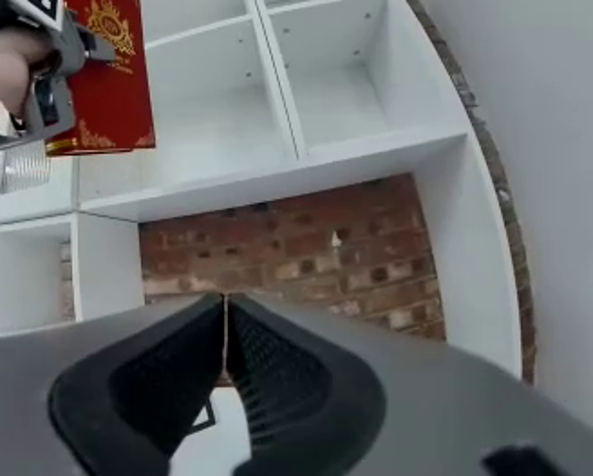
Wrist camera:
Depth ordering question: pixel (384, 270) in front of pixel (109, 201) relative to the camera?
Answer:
no
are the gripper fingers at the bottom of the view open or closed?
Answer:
they look closed, with the tips together.
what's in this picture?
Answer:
a white shelving unit in front of a brick wall, with a red and gold object held in a grey gripper at the upper left and dark gripper fingers at the bottom.
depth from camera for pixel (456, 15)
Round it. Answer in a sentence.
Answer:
From where the picture was taken, pixel (456, 15) is about 0.63 metres away.
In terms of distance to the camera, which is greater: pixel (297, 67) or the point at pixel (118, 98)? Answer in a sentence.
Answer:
Comparing pixel (297, 67) with the point at pixel (118, 98), the object at greater depth is pixel (297, 67).
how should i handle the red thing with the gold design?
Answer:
grip it gently but firmly by its flat sides so the decorated surface doesn't get scratched.
